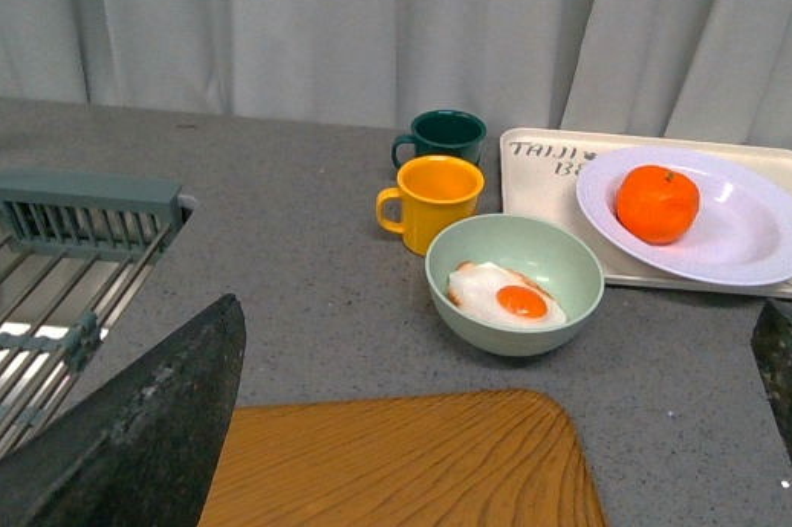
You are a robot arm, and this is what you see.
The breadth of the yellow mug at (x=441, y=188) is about 8.8 cm.
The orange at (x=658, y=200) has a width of 7.2 cm.
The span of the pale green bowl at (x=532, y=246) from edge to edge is 13.0 cm.
